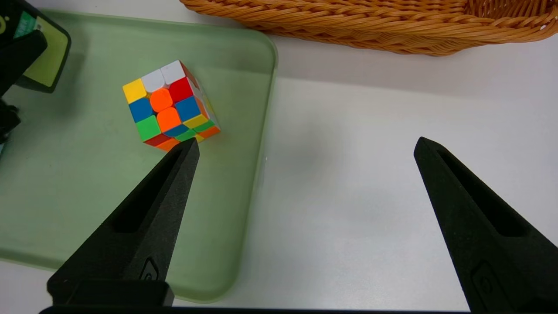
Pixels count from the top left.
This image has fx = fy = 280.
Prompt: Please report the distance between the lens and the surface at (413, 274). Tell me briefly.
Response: It's about 10 inches away.

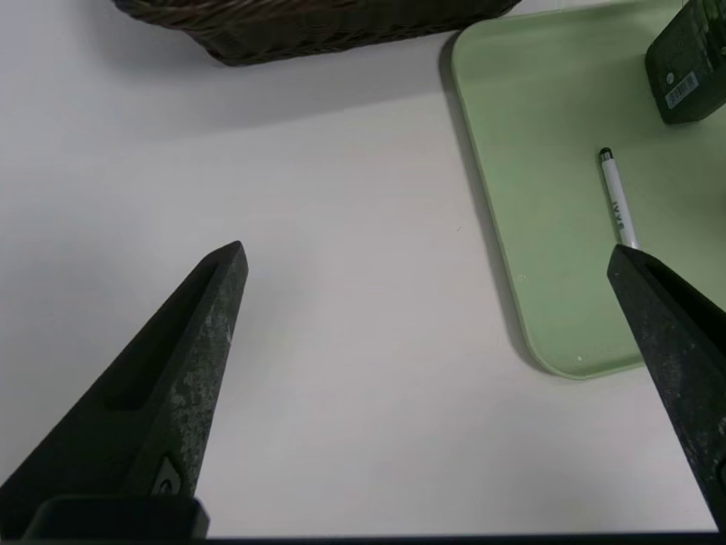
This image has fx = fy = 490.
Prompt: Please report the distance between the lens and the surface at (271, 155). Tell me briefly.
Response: It's about 14 inches away.

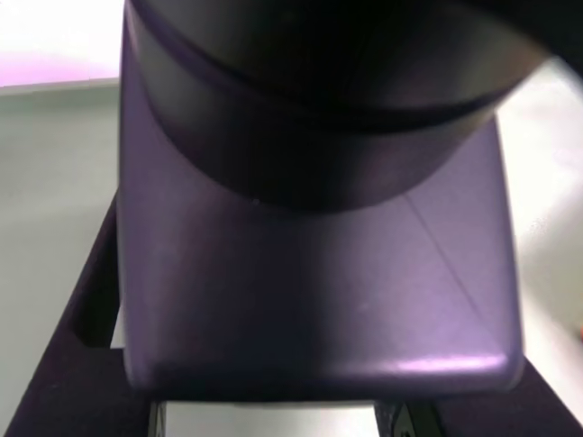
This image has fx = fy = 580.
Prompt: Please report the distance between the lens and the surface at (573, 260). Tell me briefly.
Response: It's about 8 inches away.

